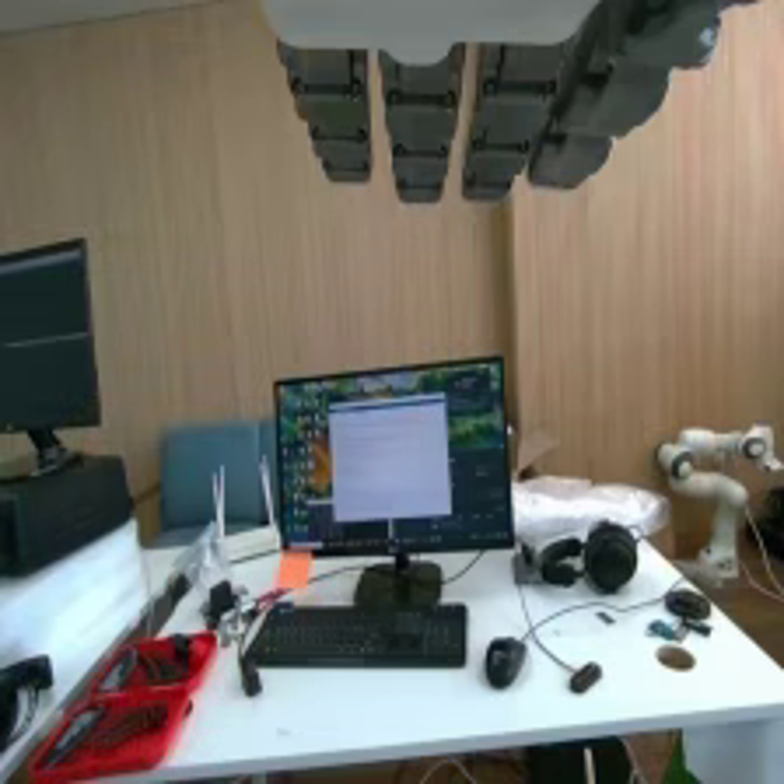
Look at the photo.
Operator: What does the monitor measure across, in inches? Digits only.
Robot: 20.6
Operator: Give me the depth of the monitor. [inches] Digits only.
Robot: 42.8
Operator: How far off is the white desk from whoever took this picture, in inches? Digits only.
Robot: 30.6
